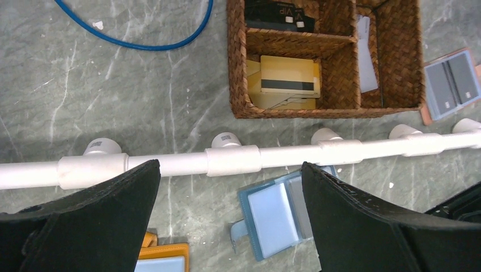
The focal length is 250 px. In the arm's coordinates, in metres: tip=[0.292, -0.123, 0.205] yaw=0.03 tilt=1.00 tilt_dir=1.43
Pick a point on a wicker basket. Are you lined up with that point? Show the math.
Wicker basket: pixel (328, 46)
Spot straight below the gripper: (203, 163)
Gap right in the picture ≈ 0.166 m
Gap up in the picture ≈ 0.161 m
Picture right, in the arm's axes = (cos(yaw), sin(yaw)) = (cos(0.03), sin(0.03)) = (1.000, 0.030)
Picture up, in the arm's axes = (-sin(yaw), cos(yaw)) = (-0.030, 1.000)
Move = gap right × picture right + gap up × picture up = 0.166 × (1.000, 0.030) + 0.161 × (-0.030, 1.000) = (0.161, 0.166) m
New position = tip + move = (0.292, -0.123) + (0.161, 0.166) = (0.453, 0.043) m
Length of the move = √(0.161² + 0.166²) = 0.231 m
Lined up (within 0.02 m)? 0.231 ≥ 0.02, so no
